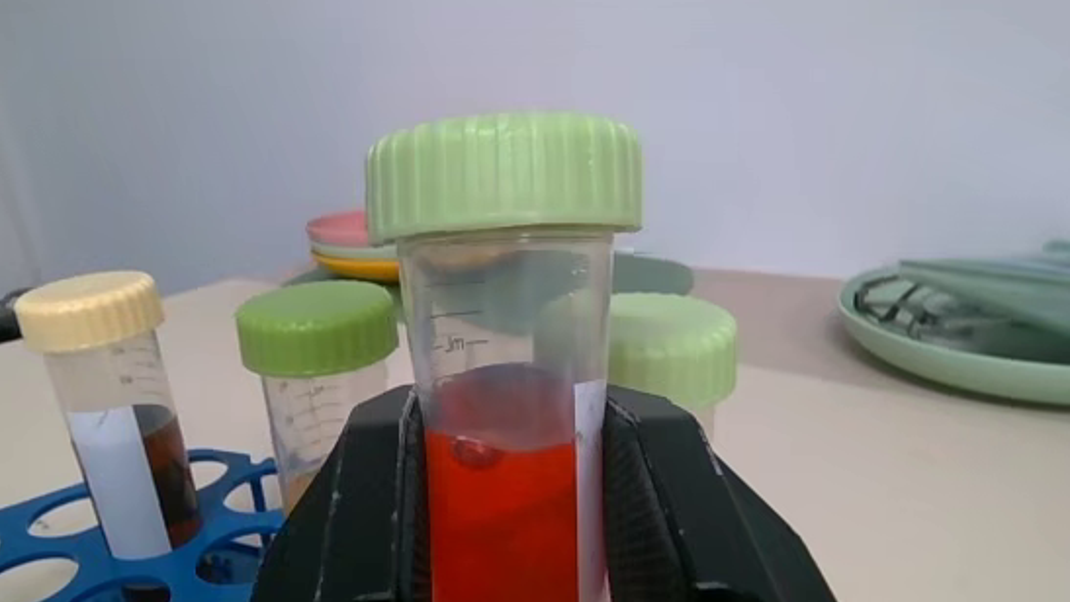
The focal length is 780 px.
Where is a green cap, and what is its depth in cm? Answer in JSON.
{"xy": [491, 171], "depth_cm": 7.4}
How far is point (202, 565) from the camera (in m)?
0.198
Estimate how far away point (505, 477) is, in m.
0.088
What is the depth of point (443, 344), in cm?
8.6
